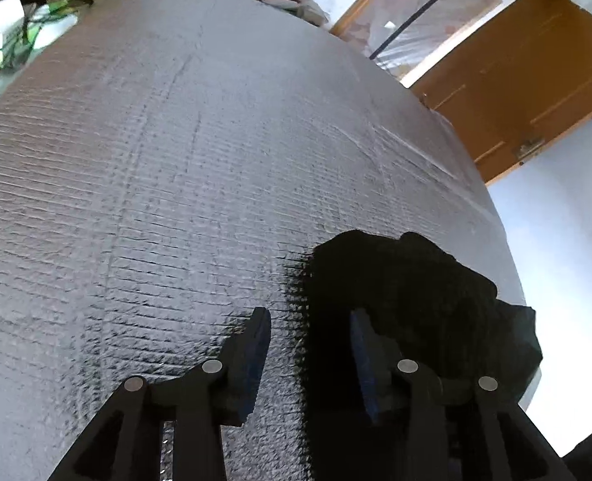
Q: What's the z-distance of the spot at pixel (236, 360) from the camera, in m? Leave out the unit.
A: 0.082
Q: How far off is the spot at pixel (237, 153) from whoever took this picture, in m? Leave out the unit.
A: 0.178
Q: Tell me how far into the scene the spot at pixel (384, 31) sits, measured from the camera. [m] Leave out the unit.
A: 1.330
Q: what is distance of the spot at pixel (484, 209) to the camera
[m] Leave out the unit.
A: 0.473
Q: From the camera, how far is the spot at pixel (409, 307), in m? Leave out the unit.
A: 0.149
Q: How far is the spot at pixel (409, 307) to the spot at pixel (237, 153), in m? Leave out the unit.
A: 0.151
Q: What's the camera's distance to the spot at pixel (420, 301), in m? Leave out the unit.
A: 0.151
